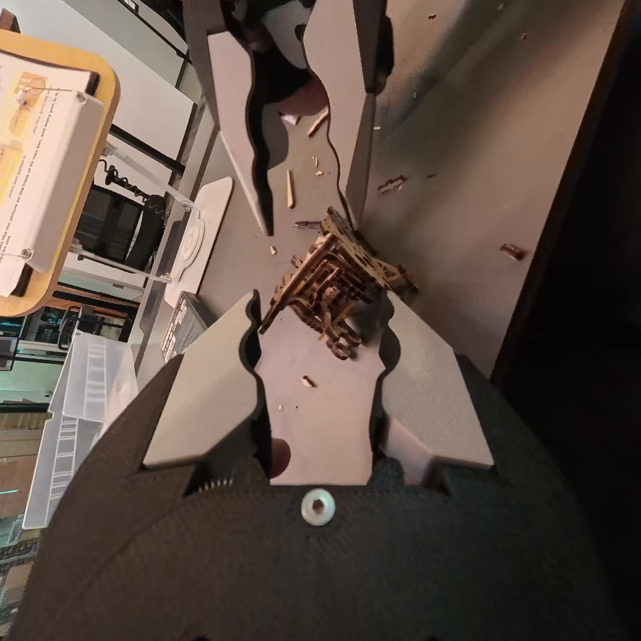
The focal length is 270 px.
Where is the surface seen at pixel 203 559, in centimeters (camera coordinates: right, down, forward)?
(-1.9, 3.8, 4.3)

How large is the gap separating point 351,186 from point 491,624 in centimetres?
15.9

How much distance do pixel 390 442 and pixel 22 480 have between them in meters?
3.765

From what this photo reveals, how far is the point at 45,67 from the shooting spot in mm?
329

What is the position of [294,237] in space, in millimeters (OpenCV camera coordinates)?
(-25, -79, 257)

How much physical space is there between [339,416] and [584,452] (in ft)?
0.374

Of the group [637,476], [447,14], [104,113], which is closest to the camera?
[637,476]

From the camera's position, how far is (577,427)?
98 millimetres

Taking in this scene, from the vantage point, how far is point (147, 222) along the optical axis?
1878mm

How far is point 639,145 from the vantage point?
0.105 metres

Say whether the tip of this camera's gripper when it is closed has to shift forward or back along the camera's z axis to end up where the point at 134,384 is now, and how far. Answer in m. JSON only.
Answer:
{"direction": "forward", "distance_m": 0.365}

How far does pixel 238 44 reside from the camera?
0.136m

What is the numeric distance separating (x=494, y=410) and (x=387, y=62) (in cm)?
16.9

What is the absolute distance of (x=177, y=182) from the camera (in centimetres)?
392.2

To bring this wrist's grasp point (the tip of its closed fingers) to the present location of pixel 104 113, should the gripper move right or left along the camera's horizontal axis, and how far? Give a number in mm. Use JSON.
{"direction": "left", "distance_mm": 263}

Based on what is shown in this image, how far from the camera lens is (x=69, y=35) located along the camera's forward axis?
10.188 ft

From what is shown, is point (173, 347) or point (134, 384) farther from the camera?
point (134, 384)

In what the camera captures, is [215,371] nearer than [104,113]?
Yes

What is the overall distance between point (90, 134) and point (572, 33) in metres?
0.447

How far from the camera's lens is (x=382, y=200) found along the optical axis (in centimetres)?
19.0

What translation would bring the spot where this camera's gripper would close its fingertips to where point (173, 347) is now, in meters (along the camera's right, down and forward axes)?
(-0.190, 0.050, 0.195)

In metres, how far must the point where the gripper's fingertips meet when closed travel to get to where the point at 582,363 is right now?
0.115

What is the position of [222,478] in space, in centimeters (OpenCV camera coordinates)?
(-2.4, 3.9, 6.7)

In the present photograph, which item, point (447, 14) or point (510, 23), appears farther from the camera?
point (447, 14)

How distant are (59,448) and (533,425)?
76.8cm

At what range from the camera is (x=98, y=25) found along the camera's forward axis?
11.260ft

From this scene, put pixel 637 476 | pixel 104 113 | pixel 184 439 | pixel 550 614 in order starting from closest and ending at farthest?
1. pixel 550 614
2. pixel 184 439
3. pixel 637 476
4. pixel 104 113
